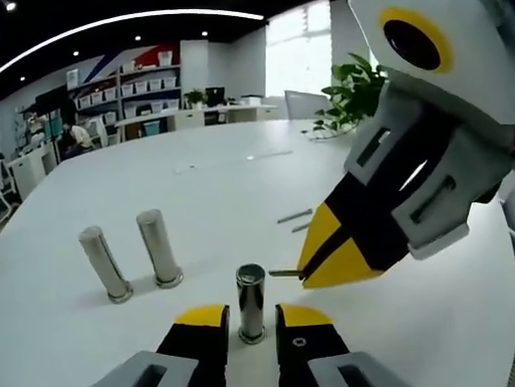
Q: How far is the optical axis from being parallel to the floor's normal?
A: 64°
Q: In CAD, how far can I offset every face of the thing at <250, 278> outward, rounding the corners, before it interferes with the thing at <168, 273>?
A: 7 centimeters
